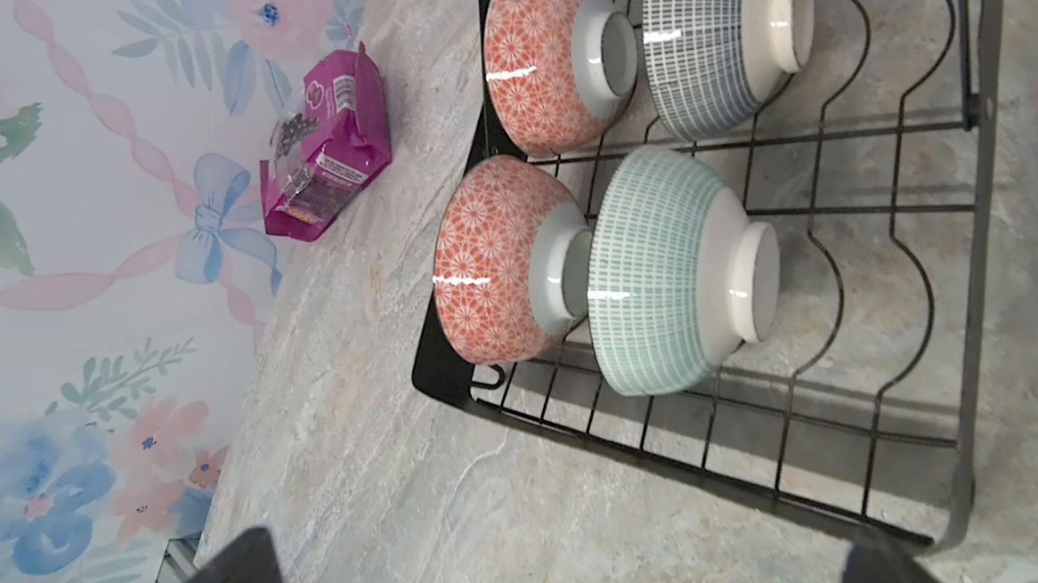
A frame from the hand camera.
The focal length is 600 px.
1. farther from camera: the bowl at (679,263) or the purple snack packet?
the purple snack packet
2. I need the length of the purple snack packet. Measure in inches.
approx. 7.8 in
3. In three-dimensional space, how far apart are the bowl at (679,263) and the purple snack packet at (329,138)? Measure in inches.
approx. 17.4 in
